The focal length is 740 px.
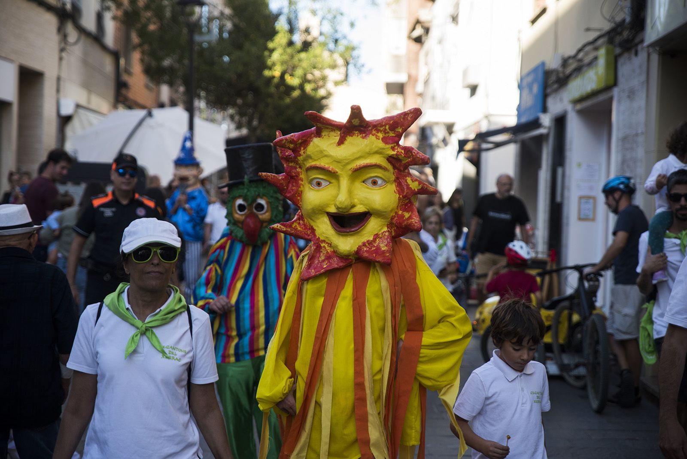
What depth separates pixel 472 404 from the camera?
338cm

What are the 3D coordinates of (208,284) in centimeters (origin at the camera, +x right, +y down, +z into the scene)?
(-81, 33, 448)

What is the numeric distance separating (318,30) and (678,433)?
19.8 meters

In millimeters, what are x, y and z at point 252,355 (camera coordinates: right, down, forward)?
(-542, 746, 4406)

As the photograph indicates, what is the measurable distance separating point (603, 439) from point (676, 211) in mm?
1993

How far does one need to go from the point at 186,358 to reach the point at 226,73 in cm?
1817

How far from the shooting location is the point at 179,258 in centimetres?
402

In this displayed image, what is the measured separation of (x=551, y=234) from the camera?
12086mm

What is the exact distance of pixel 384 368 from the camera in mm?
3285

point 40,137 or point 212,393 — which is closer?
point 212,393

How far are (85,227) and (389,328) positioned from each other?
3401mm

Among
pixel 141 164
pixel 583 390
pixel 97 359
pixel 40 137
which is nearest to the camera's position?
pixel 97 359

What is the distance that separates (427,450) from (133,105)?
64.5 ft

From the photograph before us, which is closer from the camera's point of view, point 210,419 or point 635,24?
point 210,419

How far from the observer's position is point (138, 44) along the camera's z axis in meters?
19.4

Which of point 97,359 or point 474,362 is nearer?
point 97,359

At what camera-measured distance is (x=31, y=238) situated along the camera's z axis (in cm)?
388

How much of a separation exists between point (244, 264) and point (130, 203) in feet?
6.13

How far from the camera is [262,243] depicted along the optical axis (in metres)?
4.59

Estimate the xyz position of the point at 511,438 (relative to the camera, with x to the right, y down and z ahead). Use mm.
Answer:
(756, 939, 3334)

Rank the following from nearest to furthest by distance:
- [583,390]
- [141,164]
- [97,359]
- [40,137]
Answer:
[97,359] < [583,390] < [141,164] < [40,137]

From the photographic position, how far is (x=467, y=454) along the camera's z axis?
534 cm

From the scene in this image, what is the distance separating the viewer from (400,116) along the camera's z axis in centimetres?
340
